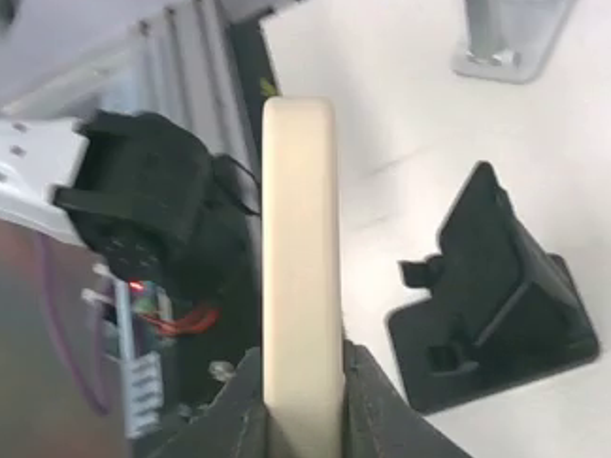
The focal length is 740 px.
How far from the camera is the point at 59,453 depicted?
0.516 m

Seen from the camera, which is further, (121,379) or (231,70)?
(231,70)

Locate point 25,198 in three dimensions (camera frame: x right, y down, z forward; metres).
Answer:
(-0.157, -0.016, 0.415)

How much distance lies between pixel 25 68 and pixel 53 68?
0.089ft

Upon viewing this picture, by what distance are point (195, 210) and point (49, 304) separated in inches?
8.52

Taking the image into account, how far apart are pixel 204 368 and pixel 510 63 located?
29.3 cm

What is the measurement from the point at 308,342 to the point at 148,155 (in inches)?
13.25

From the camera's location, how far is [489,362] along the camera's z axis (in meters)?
0.420

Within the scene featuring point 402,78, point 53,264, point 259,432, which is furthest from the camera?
point 53,264

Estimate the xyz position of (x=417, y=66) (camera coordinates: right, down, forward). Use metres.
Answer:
(0.085, -0.122, 0.563)

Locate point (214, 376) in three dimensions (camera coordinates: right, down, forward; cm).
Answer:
(-6.1, 9.9, 48.9)

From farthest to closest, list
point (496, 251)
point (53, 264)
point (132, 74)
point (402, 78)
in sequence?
point (132, 74)
point (53, 264)
point (402, 78)
point (496, 251)

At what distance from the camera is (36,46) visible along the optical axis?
73.0 centimetres

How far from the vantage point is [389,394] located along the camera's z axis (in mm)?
113

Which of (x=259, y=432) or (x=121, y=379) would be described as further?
(x=121, y=379)

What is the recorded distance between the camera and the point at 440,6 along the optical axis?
1.922 ft

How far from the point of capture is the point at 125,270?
461 millimetres

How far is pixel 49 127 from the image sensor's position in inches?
17.11

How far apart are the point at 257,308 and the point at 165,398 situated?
89 millimetres

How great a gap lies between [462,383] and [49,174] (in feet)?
0.869

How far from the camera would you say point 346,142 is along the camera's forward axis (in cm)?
55.5

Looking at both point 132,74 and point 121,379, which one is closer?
point 121,379

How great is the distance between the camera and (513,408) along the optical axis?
40.9 centimetres
